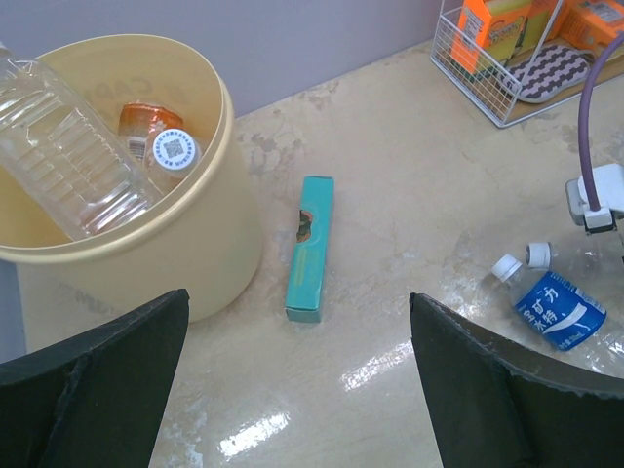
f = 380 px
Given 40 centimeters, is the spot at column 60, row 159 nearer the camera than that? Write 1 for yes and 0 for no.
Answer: 1
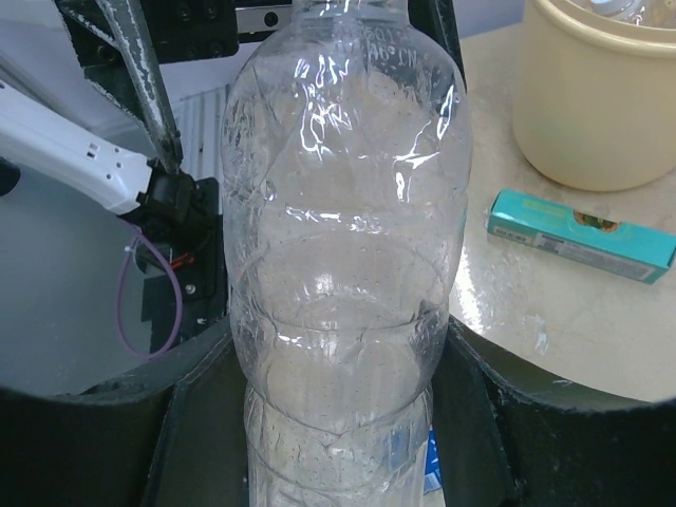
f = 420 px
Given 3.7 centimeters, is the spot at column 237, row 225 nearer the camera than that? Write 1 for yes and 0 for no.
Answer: 0
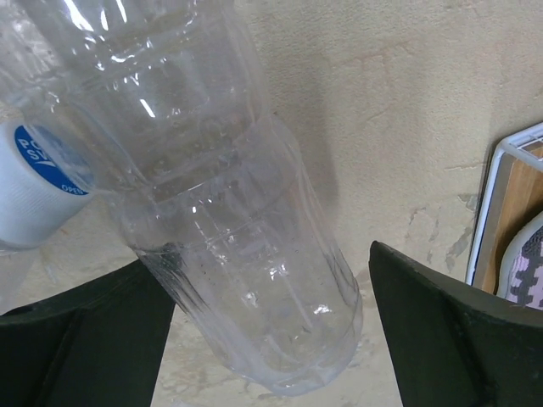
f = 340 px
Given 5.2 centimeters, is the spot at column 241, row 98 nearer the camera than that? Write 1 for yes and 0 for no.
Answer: 0
